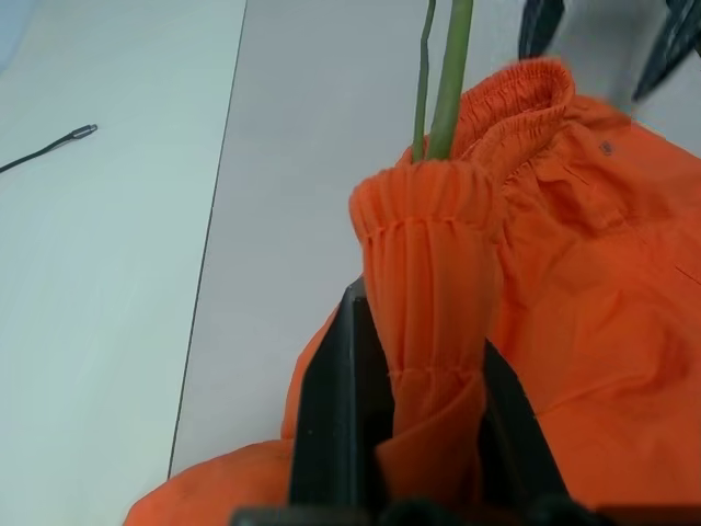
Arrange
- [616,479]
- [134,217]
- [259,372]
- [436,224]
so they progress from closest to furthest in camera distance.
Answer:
1. [436,224]
2. [616,479]
3. [259,372]
4. [134,217]

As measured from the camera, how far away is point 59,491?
0.287 metres

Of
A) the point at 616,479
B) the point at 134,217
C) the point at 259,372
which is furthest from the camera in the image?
the point at 134,217

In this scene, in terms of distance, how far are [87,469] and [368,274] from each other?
0.319 metres

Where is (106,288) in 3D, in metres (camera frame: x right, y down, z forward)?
(-0.206, 0.021, 0.362)

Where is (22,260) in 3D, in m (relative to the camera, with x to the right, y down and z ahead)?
(-0.322, -0.003, 0.417)

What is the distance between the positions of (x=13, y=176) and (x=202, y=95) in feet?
0.810

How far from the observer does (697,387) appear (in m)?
0.186

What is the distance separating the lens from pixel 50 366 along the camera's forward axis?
34.1 cm

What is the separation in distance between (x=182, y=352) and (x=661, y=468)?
0.282 meters

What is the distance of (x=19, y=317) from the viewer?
14.98 inches

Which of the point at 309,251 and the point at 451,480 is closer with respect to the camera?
the point at 451,480

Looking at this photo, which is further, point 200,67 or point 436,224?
point 200,67

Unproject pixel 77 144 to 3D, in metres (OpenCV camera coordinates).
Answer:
(-0.309, -0.136, 0.483)

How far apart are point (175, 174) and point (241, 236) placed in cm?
11.8

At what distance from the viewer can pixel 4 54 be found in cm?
60.1

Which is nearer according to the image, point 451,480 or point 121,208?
point 451,480

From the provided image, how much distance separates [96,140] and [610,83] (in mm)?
498

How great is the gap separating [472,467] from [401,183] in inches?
1.69

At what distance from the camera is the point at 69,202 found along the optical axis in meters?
0.438

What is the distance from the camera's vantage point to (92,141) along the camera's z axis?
1.561ft

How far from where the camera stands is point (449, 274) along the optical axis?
0.197ft

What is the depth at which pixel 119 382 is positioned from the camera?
31.2 centimetres
